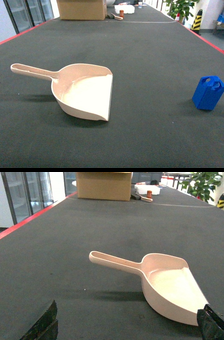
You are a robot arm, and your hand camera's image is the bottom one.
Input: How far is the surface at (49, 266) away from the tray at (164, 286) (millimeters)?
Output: Around 331 mm, point to point.
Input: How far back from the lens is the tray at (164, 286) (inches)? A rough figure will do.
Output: Close to 17 in.
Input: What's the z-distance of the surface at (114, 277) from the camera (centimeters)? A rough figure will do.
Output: Maybe 46 cm.
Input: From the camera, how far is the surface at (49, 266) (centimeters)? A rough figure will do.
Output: I'd estimate 51 cm.
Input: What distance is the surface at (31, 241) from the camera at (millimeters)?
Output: The depth is 663 mm.
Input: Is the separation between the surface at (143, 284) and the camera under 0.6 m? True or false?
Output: True
